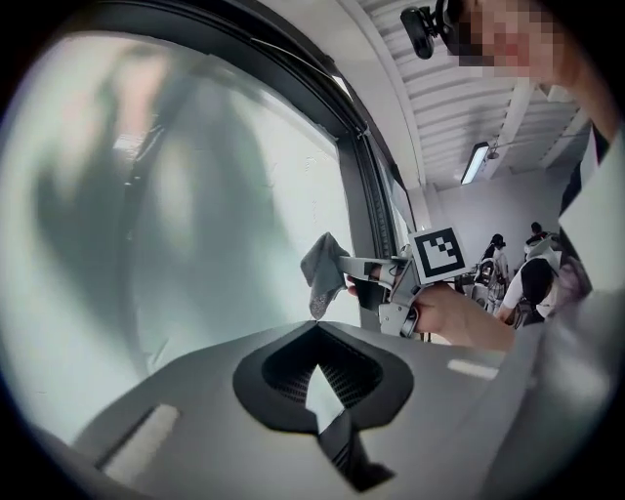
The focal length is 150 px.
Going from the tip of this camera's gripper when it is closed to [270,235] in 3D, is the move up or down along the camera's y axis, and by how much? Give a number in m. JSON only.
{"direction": "up", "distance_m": 0.071}

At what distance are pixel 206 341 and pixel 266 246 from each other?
4.99 inches

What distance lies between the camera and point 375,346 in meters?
0.067

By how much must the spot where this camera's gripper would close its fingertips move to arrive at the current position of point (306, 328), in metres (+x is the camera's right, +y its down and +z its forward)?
(-0.012, -0.001, -0.021)

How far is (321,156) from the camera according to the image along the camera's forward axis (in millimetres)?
338

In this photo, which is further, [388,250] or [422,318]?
[388,250]

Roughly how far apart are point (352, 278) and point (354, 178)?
0.289m

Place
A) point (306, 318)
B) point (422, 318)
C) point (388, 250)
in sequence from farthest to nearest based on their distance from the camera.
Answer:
1. point (388, 250)
2. point (306, 318)
3. point (422, 318)

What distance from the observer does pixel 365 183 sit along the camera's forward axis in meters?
0.364

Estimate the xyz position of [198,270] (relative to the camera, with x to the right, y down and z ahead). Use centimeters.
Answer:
(-11.0, 2.2, 12.2)

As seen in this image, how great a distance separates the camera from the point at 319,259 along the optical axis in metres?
0.229

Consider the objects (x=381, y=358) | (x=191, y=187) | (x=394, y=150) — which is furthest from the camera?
(x=394, y=150)

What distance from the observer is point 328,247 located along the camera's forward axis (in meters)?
0.237

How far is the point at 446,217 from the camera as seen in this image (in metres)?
2.384

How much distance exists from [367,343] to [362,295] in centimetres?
17.5

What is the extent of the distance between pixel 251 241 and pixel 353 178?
341 mm

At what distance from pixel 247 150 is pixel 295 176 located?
95 mm

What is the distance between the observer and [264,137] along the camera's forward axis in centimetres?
20.7

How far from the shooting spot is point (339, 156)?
407 mm

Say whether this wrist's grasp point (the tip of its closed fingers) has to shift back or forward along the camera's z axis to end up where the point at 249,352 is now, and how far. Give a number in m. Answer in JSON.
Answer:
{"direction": "back", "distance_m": 0.048}

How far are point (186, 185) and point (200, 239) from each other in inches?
2.43

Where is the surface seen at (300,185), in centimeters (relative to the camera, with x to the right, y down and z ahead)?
(-2.3, -11.7, 25.7)

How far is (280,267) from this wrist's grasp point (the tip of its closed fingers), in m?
0.106

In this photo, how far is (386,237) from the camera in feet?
1.085

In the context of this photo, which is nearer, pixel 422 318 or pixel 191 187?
pixel 191 187

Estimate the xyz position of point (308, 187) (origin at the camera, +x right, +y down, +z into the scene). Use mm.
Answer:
(-9, -118, 273)

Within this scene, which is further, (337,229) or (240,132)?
(337,229)
